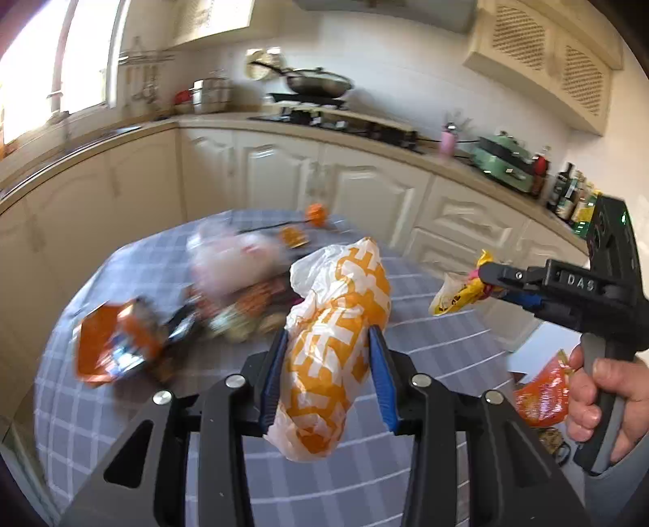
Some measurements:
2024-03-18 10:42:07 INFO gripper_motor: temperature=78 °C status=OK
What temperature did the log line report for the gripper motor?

The log reported a gripper motor temperature of 78 °C.

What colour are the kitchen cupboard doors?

The cupboard doors are cream or off-white.

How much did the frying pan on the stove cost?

Can't tell from the photo.

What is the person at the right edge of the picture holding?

It is a black handheld device with a pistol-style grip.

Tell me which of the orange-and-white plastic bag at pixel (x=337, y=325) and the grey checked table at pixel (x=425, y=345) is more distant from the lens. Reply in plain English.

I'd go with the grey checked table.

